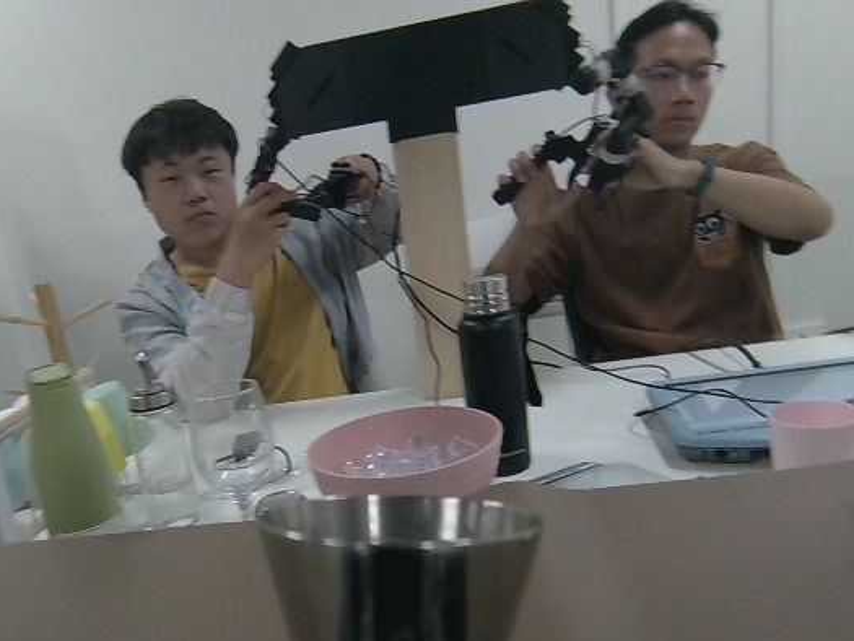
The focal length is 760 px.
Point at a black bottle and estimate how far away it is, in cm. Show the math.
Pixel: (490, 326)
Opposite edges: (464, 378), (524, 373)
Apparent size = √((524 - 464)² + (378 - 373)²) = 60 px
True size ≈ 7.0 cm
Depth = focal length · true size / apparent size = 760 · 7.0 / 60 = 88.7 cm
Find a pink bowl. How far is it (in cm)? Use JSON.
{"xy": [345, 443], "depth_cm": 83.5}
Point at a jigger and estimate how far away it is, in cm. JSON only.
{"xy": [400, 589], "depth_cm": 11.1}
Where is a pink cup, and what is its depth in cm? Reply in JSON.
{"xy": [812, 431], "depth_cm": 65.7}
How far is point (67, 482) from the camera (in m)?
0.70
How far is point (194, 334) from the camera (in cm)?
117.3
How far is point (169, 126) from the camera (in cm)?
126.6
